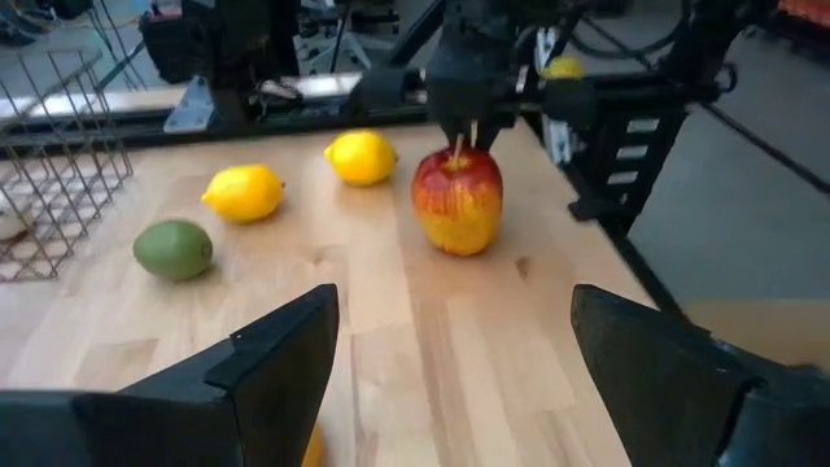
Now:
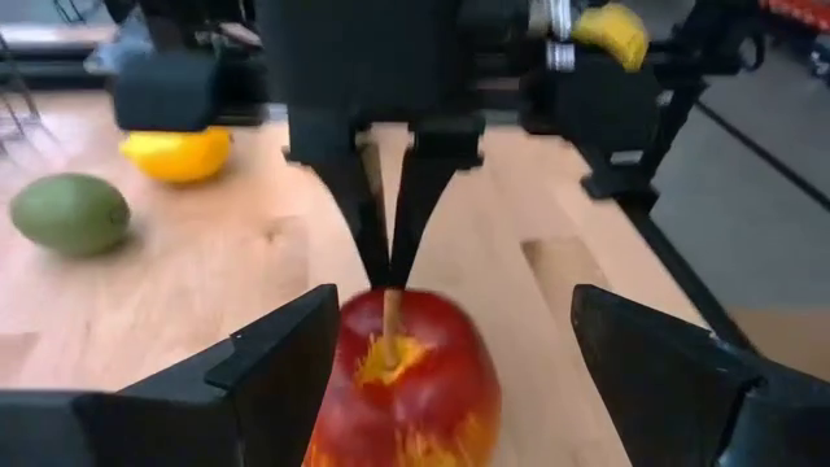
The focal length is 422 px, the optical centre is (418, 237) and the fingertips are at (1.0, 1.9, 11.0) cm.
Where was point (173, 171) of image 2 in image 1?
[242, 213]
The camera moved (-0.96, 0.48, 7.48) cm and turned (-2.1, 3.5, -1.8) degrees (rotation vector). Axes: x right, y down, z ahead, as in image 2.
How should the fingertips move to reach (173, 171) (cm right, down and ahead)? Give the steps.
In image 1: (242, 213)
Lens distortion: small
Corrected for the turn = (242, 213) rotated by (2.1, -3.5, 1.8) degrees = (211, 190)
Disparity in x = 211 − 173 = 38 px
Pixels from centre = 211 − 418 = -207 px
Depth = (focal length × move right − pixels from centre × move ahead) ÷ disparity = (422 × (-0.96) − (-207) × 7.48) ÷ 38 = (-405.12 − (-1548.36)) ÷ 38 = 1143.24 ÷ 38 = 30.1 cm
Right of the camera ≈ -17.7 cm
Down from the camera ≈ -4.7 cm
Offset = (right, down, depth) − fingertips = (-17.7, -4.7, 30.1) − (1.0, 1.9, 11.0) = (-18.7, -6.6, 19.1) cm
Between the fingers? no
